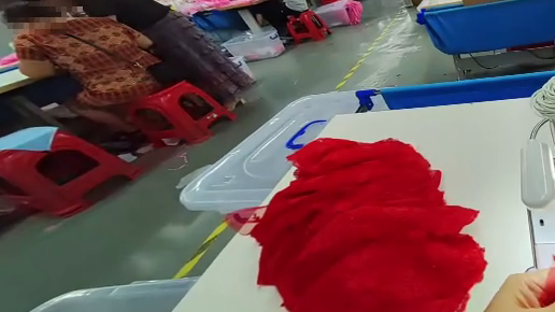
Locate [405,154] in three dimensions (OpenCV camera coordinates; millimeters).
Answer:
(151, 8, 461)

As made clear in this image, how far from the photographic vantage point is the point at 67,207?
2.987 m

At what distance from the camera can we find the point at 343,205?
1.364 feet

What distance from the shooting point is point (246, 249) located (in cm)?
54.1

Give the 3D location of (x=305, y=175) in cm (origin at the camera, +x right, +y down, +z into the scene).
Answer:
(3.0, 3.3, 47.9)

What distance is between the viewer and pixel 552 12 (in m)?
1.284

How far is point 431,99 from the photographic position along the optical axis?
0.773 m

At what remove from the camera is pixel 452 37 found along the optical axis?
1488mm

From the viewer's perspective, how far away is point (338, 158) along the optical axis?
472mm

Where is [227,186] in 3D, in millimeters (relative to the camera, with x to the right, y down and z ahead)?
(-98, 87, 1006)

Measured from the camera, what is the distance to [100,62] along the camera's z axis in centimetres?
322.7

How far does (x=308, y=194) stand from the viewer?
1.480 ft
